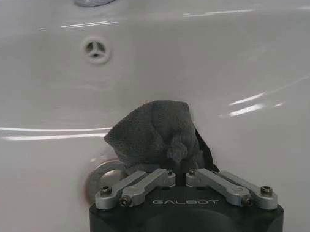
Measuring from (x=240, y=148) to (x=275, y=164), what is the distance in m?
0.037

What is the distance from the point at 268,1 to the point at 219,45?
66 millimetres

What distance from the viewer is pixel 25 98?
26.2 cm

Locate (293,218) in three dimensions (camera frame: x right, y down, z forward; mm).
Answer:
(125, 94, 212)

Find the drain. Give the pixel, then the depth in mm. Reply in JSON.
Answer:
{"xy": [100, 173], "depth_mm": 259}

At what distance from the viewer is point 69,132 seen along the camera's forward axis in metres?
0.277

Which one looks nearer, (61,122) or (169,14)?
(169,14)

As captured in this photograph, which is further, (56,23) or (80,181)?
(80,181)

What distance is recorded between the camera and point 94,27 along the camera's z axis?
22.5 centimetres

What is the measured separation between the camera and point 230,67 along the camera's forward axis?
0.242 metres

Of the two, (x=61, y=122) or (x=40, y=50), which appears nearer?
(x=40, y=50)

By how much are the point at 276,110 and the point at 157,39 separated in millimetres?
149

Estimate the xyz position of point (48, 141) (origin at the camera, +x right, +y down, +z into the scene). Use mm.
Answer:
(-120, 29, 276)

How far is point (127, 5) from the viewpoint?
9.43 inches

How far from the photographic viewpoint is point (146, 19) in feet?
0.736

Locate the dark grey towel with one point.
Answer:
(153, 134)

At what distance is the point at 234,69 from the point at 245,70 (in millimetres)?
12

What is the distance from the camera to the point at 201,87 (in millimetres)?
255

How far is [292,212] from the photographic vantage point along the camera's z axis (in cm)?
21.5
